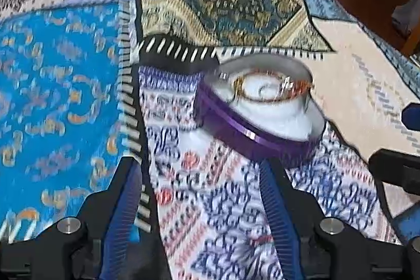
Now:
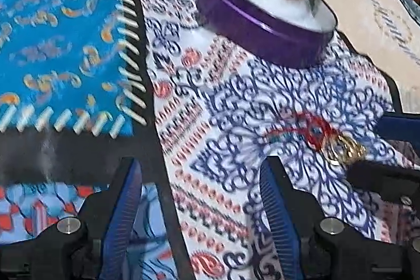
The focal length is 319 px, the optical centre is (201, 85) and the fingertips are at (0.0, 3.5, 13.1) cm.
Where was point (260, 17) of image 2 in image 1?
[251, 128]
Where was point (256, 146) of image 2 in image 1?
[248, 247]
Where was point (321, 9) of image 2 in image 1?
[311, 108]
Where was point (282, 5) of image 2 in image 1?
[273, 108]
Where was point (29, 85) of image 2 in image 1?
[46, 202]
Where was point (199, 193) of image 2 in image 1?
out of view
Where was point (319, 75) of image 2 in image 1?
[308, 174]
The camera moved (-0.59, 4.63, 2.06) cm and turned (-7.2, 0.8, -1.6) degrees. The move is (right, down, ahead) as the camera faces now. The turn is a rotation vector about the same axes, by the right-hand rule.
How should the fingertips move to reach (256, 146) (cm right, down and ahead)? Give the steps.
Match in image 1: (248, 247)
Lens distortion: too large to triangulate
Depth ~ 17.6 cm
Right of the camera = (x - centre x) * depth / focal length = (256 - 201) * 17.6 / 319 = 3.0 cm
Down from the camera = (y - centre y) * depth / focal length = (146 - 85) * 17.6 / 319 = 3.4 cm
Offset = (right, down, depth) - fingertips = (3.0, 3.4, 17.6) - (0.0, 3.5, 13.1) = (3.0, -0.1, 4.5) cm
Between the fingers? no
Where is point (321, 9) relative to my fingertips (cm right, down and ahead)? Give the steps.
Match in image 1: (311, 108)
Lens distortion: too large to triangulate
Depth ~ 21.2 cm
Right of the camera ~ 8.6 cm
Down from the camera ~ -5.4 cm
Offset = (right, down, depth) - fingertips = (8.6, -5.4, 21.2) - (0.0, 3.5, 13.1) = (8.6, -8.9, 8.1) cm
Between the fingers? no
